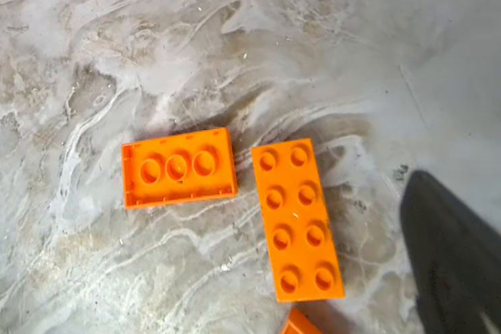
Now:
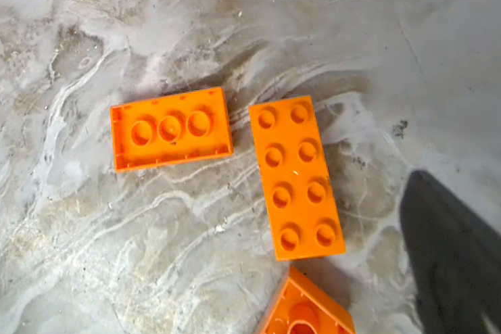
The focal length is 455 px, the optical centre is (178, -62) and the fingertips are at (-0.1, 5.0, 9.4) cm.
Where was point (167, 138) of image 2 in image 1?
[174, 177]
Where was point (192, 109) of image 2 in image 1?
[198, 149]
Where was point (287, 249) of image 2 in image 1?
[286, 291]
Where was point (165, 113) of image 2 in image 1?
[173, 152]
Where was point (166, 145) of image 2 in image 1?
[173, 184]
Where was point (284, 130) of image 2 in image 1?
[285, 172]
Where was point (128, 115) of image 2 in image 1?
[138, 153]
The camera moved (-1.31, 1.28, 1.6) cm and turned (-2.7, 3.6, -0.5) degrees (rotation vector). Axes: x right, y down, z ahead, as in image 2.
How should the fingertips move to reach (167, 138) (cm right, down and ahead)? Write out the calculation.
Same point in image 1: (174, 177)
Lens distortion: small
Without the rotation = (174, 177) rotated by (2.7, -3.6, 0.5) degrees = (144, 151)
Disparity in x = 144 - 167 = -23 px
Pixels from centre = 144 - 178 = -34 px
Depth = (focal length · move right - pixels from centre · move ahead) / disparity = (455 · (-1.31) - (-34) · 1.6) / (-23) = (-596.05 - (-54.4)) / (-23) = -541.65 / (-23) = 23.6 cm
Right of the camera ≈ -0.6 cm
Down from the camera ≈ 9.8 cm
From the fingertips = (right, down, depth) - fingertips = (-0.6, 9.8, 23.6) - (-0.1, 5.0, 9.4) = (-0.5, 4.8, 14.2) cm
Is that point where the fingertips would close? no
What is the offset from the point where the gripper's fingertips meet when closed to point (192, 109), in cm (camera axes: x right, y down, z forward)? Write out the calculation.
Same point in image 1: (198, 149)
Lens distortion: small
Without the rotation = (198, 149) rotated by (2.7, -3.6, 0.5) degrees = (168, 123)
Disparity in x = 168 - 192 = -24 px
Pixels from centre = 168 - 178 = -10 px
Depth = (focal length · move right - pixels from centre · move ahead) / disparity = (455 · (-1.31) - (-10) · 1.6) / (-24) = (-596.05 - (-16)) / (-24) = -580.05 / (-24) = 24.2 cm
Right of the camera ≈ 0.7 cm
Down from the camera ≈ 8.6 cm
From the fingertips = (right, down, depth) - fingertips = (0.7, 8.6, 24.2) - (-0.1, 5.0, 9.4) = (0.8, 3.6, 14.8) cm
Is that point where the fingertips would close? no
